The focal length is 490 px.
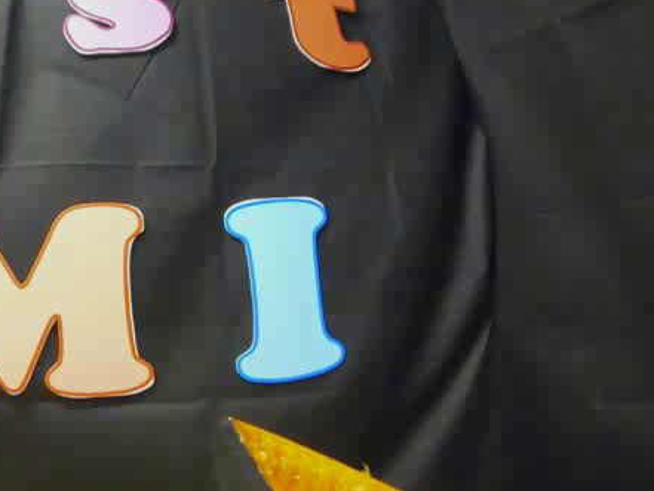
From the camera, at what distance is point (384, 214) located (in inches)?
31.18

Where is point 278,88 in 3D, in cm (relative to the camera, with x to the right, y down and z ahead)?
(-6.6, -29.4, 76.2)

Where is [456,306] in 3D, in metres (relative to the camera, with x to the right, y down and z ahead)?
(0.238, 0.117, 0.823)

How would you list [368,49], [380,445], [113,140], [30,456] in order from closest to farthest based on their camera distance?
[30,456] < [113,140] < [380,445] < [368,49]

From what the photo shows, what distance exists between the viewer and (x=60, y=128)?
0.591 meters

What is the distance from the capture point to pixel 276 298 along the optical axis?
68.0 cm

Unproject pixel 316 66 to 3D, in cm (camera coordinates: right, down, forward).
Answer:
(0.5, -35.5, 81.0)

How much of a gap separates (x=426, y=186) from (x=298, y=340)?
0.376m

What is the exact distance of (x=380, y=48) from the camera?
0.892m

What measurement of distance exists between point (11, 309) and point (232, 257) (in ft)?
1.047

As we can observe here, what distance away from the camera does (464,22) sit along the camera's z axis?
0.949m

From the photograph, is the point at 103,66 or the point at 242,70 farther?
the point at 242,70

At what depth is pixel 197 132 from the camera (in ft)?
2.252

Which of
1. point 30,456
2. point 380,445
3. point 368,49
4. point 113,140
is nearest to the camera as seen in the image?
point 30,456

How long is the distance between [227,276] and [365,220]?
0.822 feet

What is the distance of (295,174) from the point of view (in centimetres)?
74.2

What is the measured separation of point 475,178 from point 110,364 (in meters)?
0.733

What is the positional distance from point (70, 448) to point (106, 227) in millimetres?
358

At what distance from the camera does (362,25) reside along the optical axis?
90.0 centimetres

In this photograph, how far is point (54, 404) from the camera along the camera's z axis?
1.714 feet

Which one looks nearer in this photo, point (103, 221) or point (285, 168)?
point (103, 221)

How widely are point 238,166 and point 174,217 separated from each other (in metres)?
0.136

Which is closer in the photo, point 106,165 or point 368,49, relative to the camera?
point 106,165
